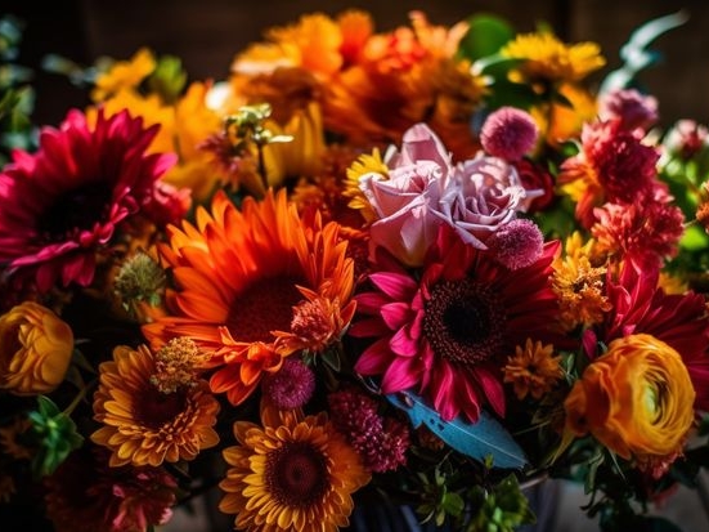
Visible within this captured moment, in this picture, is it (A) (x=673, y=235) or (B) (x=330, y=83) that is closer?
(A) (x=673, y=235)

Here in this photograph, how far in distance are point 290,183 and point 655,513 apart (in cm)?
47

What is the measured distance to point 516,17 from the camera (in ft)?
3.52

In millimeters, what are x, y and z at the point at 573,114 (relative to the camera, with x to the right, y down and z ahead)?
(194, -135, 701)

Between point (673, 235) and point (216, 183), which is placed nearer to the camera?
point (673, 235)

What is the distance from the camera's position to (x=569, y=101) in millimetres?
665

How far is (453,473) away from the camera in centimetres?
50

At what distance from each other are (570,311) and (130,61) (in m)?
0.78

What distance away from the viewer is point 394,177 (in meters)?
0.52

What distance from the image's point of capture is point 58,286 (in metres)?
0.60

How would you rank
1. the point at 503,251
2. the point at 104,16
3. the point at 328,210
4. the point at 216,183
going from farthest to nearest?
1. the point at 104,16
2. the point at 216,183
3. the point at 328,210
4. the point at 503,251

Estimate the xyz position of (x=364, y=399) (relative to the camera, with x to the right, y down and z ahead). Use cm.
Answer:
(1, 8, 49)

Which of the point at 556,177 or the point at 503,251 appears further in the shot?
the point at 556,177

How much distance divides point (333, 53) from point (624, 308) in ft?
1.27

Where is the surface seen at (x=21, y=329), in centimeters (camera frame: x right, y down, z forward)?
(-22, 4, 52)

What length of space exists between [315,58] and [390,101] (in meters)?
0.08

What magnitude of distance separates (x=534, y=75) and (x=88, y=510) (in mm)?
477

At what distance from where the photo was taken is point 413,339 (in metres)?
0.49

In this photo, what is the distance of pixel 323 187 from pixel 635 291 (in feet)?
0.78

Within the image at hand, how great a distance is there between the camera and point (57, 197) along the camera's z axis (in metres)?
0.63

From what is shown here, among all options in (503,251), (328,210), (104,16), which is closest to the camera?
(503,251)

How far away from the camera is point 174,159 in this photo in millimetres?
591

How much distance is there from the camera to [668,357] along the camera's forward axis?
436 mm
